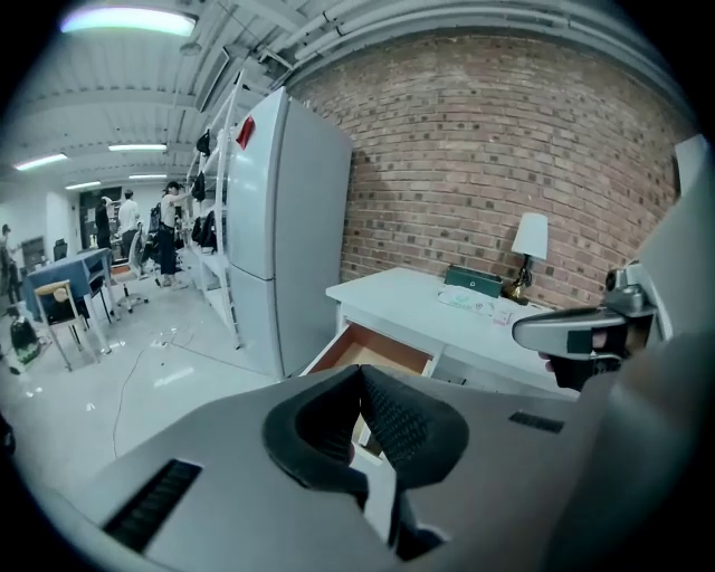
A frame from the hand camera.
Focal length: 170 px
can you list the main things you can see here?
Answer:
there's a fridge, a white desk with an open drawer, a lamp, a dark green box-like item, a brick wall, shelving, chairs, a table with a blue cloth, some people and robot grippers.
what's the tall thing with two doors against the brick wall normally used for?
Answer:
it's a fridge, normally used for keeping food and drinks cold.
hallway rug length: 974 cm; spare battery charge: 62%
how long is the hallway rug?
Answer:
the hallway rug is 974 cm long.
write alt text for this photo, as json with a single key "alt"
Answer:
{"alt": "fisheye view from a robot gripper facing a white desk and a fridge by a brick wall, with people in the background"}
Between the point at 461,358 and the drawer @ 371,350, how much farther out is the latter? Measure in mm. Reply in plain English.
Answer:
Depth-wise, the drawer @ 371,350 exceeds the point at 461,358 by 248 mm.
